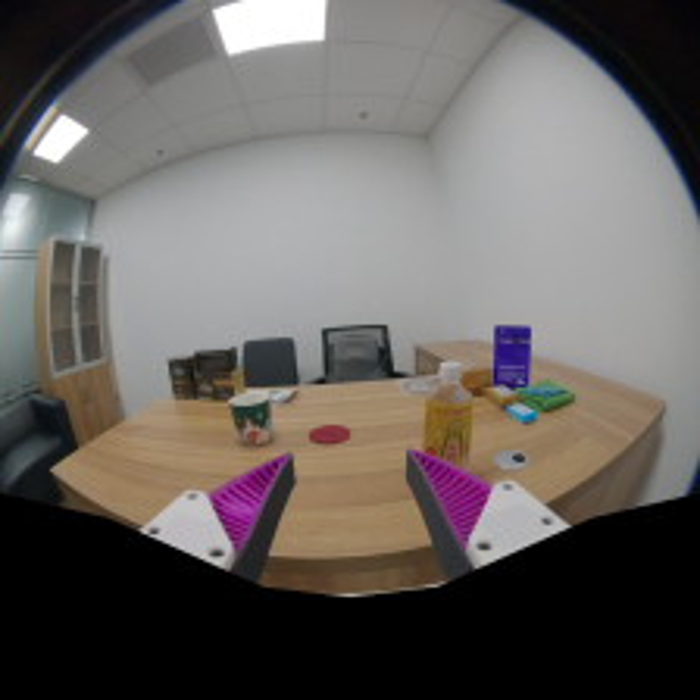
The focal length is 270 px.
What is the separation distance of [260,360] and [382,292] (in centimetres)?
100.8

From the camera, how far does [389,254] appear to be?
77.44 inches

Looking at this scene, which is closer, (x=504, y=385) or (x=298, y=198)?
(x=504, y=385)

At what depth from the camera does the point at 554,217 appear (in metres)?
0.853

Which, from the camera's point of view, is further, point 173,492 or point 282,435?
point 282,435

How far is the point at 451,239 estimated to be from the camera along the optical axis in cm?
192.9

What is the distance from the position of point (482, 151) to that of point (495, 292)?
0.936m

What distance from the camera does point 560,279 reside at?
92.2 centimetres

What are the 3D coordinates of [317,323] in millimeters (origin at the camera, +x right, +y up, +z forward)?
(-251, 182, 1967)

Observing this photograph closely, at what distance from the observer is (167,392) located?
188.1cm

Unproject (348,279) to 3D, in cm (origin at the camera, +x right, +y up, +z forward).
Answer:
(-2.4, 50.3, 195.6)

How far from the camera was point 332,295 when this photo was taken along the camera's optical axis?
195.6cm

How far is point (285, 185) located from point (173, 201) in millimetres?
1024

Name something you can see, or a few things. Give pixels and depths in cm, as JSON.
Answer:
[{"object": "red disc", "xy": [329, 432], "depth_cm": 57.8}, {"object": "green cup", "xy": [251, 414], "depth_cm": 50.3}, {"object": "purple box", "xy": [514, 354], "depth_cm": 71.6}, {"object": "bottle", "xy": [451, 417], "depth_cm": 32.4}, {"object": "big wooden table", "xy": [189, 464], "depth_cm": 41.6}]

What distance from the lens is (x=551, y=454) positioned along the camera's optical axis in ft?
1.181

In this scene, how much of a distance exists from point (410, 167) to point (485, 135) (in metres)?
0.879

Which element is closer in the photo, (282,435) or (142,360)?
(282,435)

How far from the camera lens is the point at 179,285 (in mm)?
1802
